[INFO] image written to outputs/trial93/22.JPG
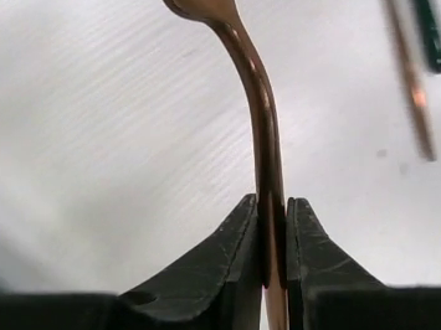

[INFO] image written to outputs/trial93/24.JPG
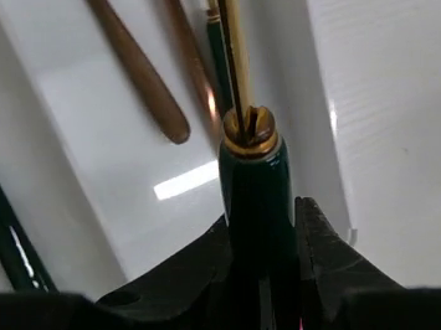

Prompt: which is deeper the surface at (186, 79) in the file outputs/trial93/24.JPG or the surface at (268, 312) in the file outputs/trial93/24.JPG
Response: surface at (186, 79) in the file outputs/trial93/24.JPG

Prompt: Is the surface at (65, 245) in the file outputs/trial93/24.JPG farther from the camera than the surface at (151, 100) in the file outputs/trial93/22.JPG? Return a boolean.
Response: False

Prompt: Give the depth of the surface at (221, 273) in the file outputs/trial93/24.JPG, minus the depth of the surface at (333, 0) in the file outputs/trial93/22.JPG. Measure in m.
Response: -0.202

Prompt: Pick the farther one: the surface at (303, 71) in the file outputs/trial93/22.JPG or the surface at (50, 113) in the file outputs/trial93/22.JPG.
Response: surface at (303, 71) in the file outputs/trial93/22.JPG

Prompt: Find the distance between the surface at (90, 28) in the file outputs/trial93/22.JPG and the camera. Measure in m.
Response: 0.242

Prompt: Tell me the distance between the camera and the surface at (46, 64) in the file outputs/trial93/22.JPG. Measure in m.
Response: 0.239

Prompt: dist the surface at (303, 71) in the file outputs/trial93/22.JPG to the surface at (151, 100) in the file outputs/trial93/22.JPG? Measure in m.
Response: 0.096

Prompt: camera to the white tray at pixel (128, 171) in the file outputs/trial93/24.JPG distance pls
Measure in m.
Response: 0.218

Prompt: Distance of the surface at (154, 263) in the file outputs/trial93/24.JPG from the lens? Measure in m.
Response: 0.240

